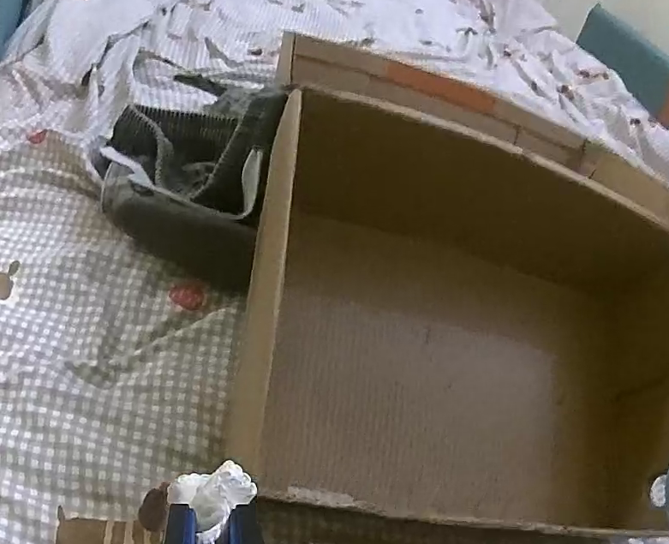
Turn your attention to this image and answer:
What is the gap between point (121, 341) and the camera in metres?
0.286

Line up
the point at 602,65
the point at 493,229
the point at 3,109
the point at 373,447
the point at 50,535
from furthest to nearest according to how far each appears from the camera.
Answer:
the point at 602,65 → the point at 3,109 → the point at 493,229 → the point at 373,447 → the point at 50,535

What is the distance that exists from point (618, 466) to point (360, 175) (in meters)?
0.266

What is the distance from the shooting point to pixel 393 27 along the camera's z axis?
38.62 inches

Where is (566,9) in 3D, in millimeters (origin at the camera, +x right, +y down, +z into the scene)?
(842, -927, 1548)

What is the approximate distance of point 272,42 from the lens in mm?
731

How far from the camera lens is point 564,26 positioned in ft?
5.087

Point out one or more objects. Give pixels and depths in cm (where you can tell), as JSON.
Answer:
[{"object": "dark grey garment", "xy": [191, 183]}, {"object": "open cardboard box", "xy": [474, 346], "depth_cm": 33.2}, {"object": "checked bedsheet", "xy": [11, 346], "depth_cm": 25.8}]

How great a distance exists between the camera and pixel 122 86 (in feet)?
1.501

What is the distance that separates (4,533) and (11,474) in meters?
0.032

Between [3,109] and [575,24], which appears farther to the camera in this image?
[575,24]

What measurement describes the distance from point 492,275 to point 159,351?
0.228 meters

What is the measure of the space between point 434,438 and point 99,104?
0.390 metres

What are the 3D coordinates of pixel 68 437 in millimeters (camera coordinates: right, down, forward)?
(-130, 80, 227)

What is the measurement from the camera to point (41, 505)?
200 mm

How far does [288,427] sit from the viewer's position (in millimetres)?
272

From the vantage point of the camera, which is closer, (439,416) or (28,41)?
(439,416)

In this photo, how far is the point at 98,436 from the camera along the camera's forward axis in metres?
0.234
